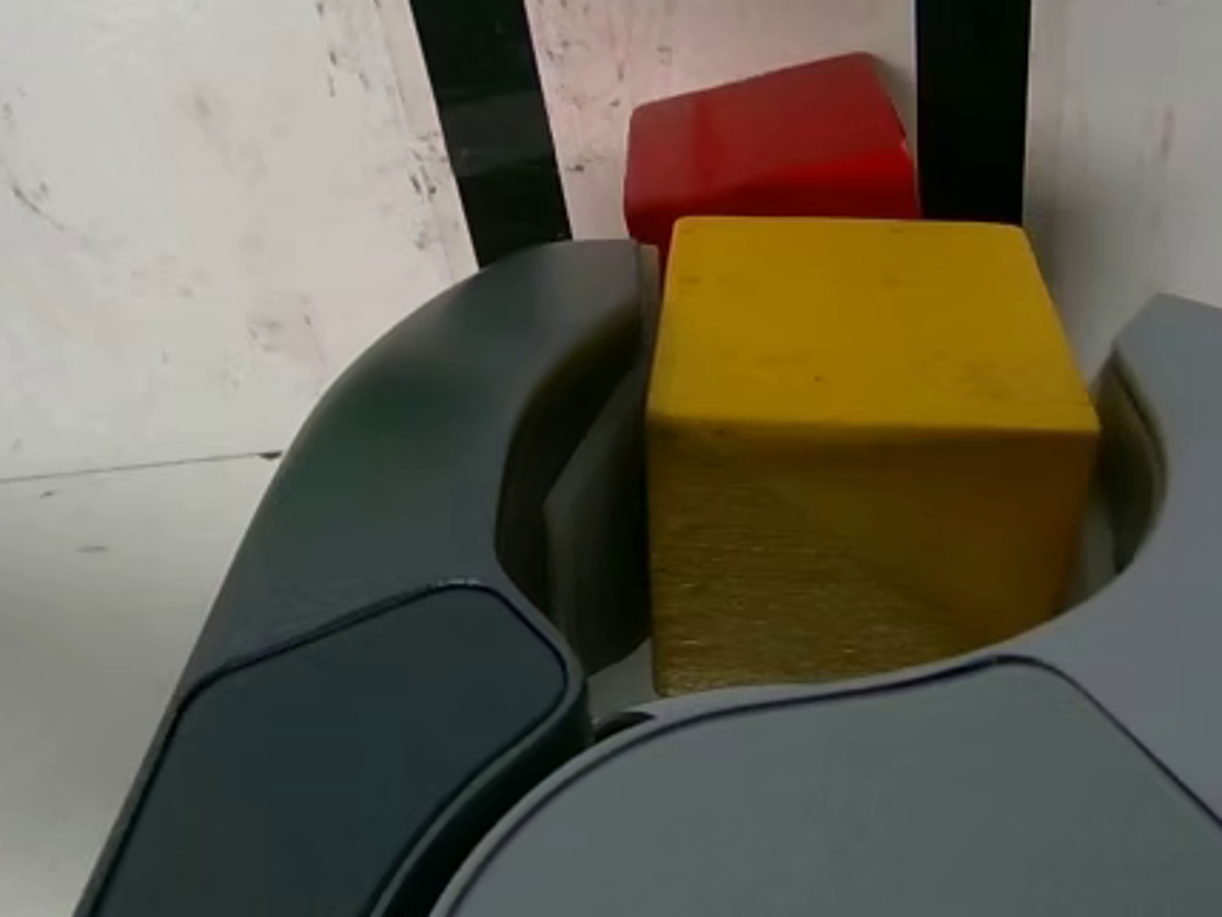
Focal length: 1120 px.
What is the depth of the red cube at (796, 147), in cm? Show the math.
Real size ≈ 3.8 cm
Opposite edges: (624, 173), (903, 132)
Size in the image = √((903 − 624)² + (173 − 132)²) = 282 px
Distance from the camera = focal length × real size / size in the image = 1120 × 3.8 / 282 = 15.1 cm
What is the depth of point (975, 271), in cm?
11.1
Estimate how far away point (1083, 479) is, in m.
0.09
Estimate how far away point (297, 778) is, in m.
0.07
